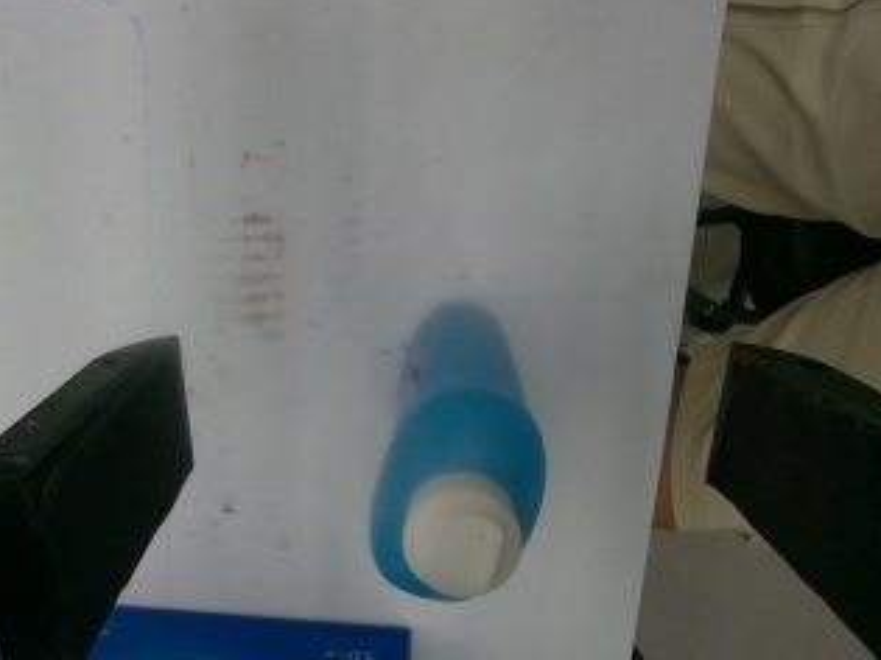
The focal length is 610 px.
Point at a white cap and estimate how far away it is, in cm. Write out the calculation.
Position in the image: (462, 532)
Endpoints: (462, 474), (462, 597)
Apparent span = 597 - 474 = 123 px
Real span ~ 3.2 cm
Distance = focal length * real span / apparent span = 610 * 3.2 / 123 = 15.9 cm
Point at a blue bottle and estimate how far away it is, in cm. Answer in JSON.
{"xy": [462, 482], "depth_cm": 16.6}
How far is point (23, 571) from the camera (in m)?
0.061
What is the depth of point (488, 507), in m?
0.158
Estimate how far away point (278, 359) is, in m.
0.358
